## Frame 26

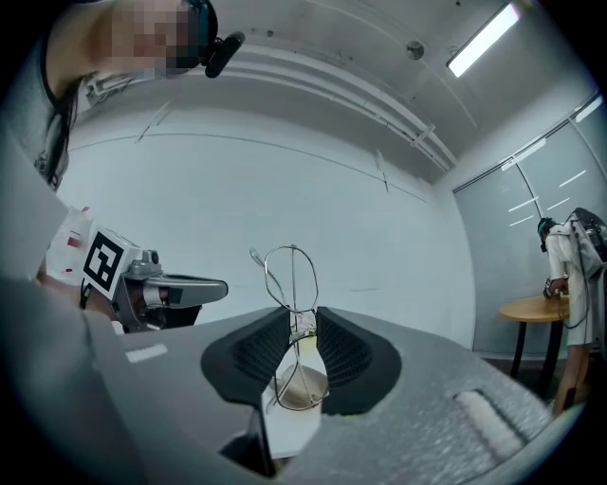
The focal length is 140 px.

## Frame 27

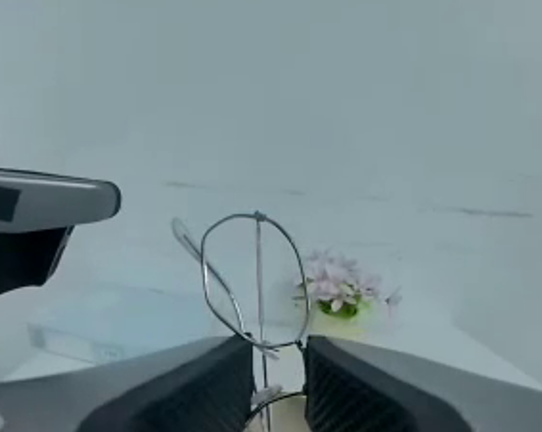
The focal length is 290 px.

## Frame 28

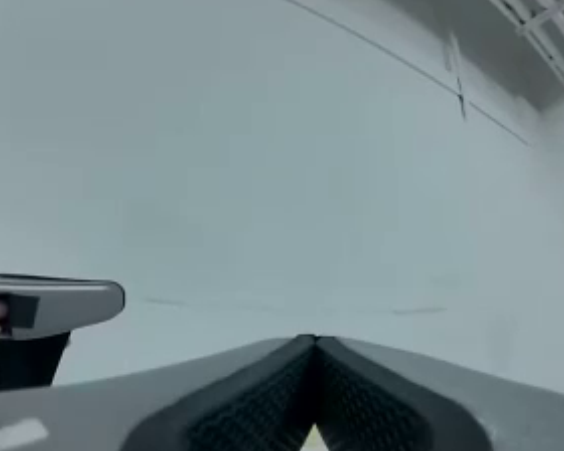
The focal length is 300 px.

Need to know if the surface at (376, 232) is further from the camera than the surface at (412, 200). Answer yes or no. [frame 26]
No.

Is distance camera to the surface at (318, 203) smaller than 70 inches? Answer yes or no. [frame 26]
Yes.

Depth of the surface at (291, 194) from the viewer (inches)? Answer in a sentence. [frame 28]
It's roughly 33.5 inches from the lens.

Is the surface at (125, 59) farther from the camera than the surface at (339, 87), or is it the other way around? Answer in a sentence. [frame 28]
The surface at (339, 87) is further.

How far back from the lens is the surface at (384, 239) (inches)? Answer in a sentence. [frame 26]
I'd say 43.5 inches.

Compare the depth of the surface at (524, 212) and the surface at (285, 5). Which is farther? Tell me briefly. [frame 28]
The surface at (524, 212).

